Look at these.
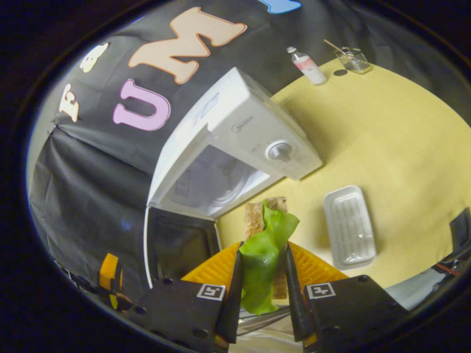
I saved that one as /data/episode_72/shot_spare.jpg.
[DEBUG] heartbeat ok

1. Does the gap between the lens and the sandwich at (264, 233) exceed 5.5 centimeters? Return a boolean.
true
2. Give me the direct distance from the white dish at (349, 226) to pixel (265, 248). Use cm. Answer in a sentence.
Pixel (265, 248) lies at a distance from the white dish at (349, 226) of about 21.0 centimeters.
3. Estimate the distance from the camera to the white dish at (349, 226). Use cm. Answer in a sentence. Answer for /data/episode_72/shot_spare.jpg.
Along the camera's viewing axis, the white dish at (349, 226) is 21.3 centimeters out.
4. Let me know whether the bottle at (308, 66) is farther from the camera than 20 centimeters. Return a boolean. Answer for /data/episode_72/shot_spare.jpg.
true
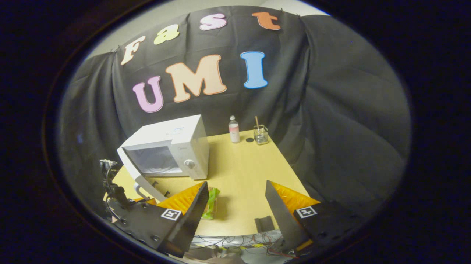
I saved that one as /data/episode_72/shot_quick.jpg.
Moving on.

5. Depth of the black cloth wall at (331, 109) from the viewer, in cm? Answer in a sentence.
From the viewpoint of this photo, the black cloth wall at (331, 109) is 56.7 centimeters away.
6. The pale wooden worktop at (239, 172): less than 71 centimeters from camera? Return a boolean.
true
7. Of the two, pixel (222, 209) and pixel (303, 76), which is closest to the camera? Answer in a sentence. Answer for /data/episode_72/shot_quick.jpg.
Comparing pixel (222, 209) and pixel (303, 76), the smaller distance from the camera belongs to pixel (222, 209).
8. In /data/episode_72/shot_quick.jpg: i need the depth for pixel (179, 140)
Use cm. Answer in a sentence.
Seen from the camera, pixel (179, 140) lies at a depth of 39.6 centimeters.
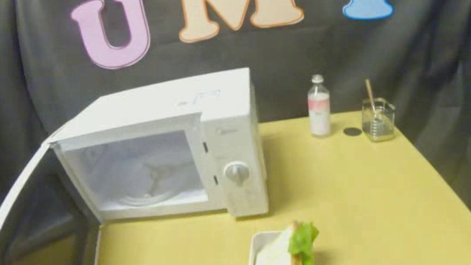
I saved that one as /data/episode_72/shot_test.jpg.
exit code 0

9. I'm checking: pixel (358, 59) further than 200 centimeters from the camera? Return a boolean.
false
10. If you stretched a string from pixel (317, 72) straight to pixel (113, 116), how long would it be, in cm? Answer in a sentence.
A string stretched from pixel (317, 72) to pixel (113, 116) would measure 60.8 centimeters.
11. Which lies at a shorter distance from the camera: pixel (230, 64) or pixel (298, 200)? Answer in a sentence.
Between pixel (230, 64) and pixel (298, 200), the lens is nearest to pixel (298, 200).
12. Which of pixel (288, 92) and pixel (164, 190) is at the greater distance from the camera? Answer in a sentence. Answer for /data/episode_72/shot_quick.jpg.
Of pixel (288, 92) and pixel (164, 190), the one farther from the camera is pixel (288, 92).
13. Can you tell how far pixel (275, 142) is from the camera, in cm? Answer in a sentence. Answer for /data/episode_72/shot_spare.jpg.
Measured from the camera, pixel (275, 142) is 23.4 centimeters away.
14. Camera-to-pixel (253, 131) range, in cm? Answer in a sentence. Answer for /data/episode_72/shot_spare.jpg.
The estimated depth of pixel (253, 131) from the camera is 21.4 centimeters.
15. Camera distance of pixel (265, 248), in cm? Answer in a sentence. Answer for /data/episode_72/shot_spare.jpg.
Relative to the camera, pixel (265, 248) sits at a depth of 11.1 centimeters.
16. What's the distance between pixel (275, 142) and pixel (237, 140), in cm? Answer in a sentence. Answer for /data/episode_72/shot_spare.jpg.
Going straight from pixel (275, 142) to pixel (237, 140) covers 5.9 centimeters.
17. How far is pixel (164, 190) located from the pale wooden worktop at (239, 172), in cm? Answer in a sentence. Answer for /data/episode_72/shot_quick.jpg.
Taking depth into account, pixel (164, 190) and the pale wooden worktop at (239, 172) are 40.2 centimeters apart.
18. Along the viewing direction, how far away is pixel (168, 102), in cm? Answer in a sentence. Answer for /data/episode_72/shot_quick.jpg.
The distance between the camera and pixel (168, 102) comes out to 70.5 centimeters.
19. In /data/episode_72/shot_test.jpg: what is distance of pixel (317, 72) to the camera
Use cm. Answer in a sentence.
Pixel (317, 72) sits 83.7 centimeters from the camera.
